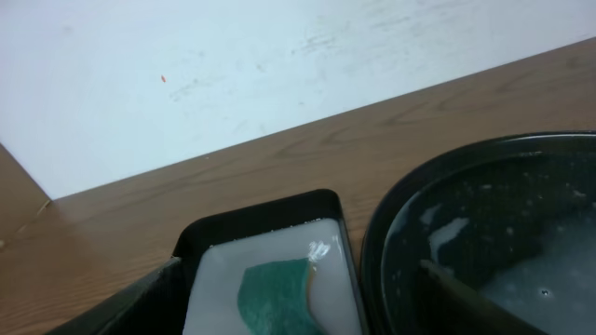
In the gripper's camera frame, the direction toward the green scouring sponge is down.
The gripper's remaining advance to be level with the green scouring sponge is 12.4 centimeters.
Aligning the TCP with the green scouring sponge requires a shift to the left.
